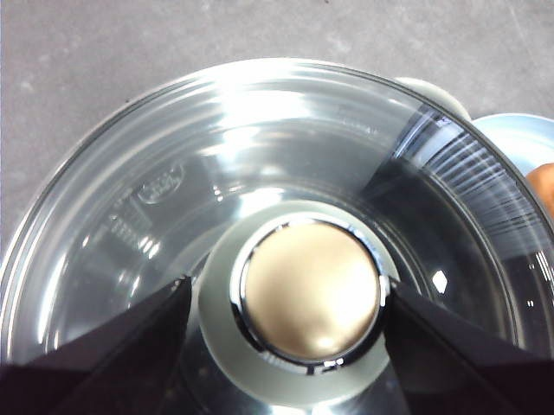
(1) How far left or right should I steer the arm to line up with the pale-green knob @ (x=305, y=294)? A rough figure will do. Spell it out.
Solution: six millimetres right
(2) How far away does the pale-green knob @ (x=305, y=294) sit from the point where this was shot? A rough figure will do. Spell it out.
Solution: one hundred six millimetres
